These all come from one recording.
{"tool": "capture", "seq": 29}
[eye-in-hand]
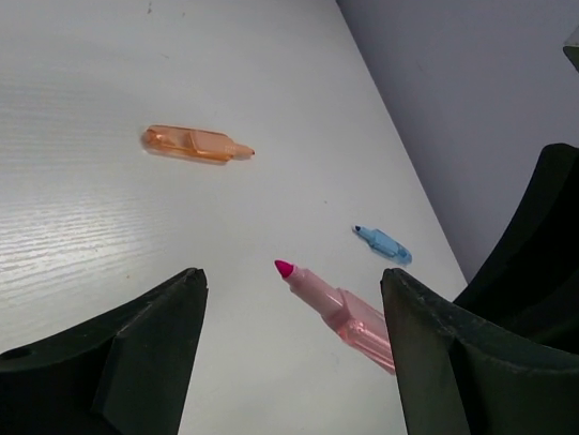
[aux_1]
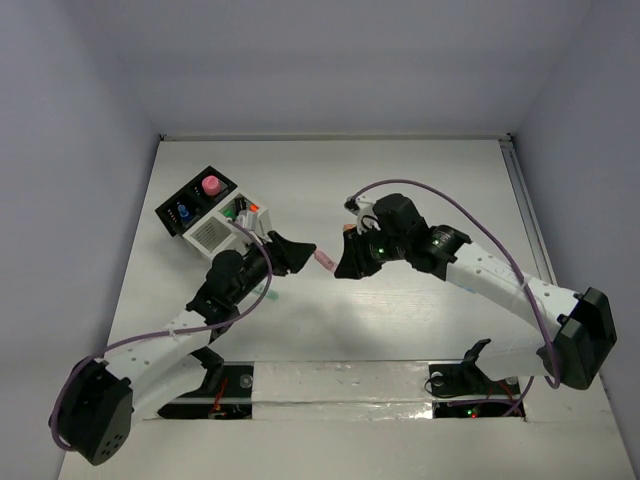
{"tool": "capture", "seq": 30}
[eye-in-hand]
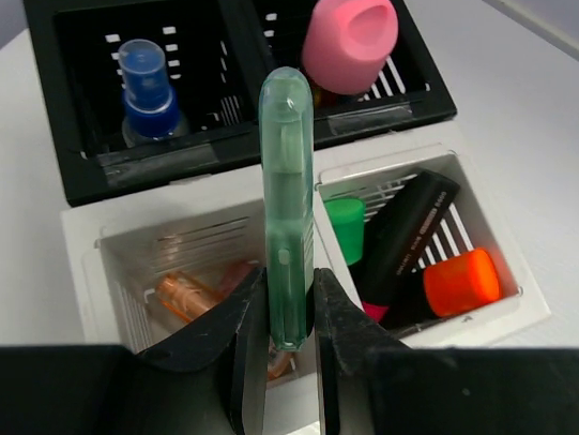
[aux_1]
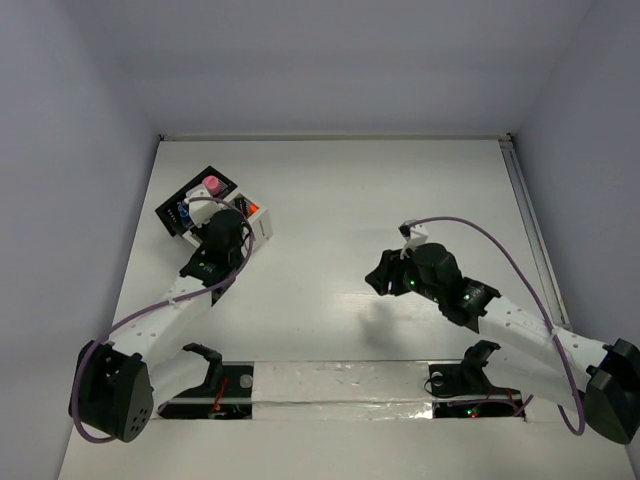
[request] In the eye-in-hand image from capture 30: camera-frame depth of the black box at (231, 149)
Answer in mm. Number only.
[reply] 182
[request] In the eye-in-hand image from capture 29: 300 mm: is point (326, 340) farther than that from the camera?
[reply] Yep
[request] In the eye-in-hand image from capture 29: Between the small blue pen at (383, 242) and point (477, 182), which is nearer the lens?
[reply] small blue pen at (383, 242)
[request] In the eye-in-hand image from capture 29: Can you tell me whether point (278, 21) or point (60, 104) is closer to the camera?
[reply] point (60, 104)
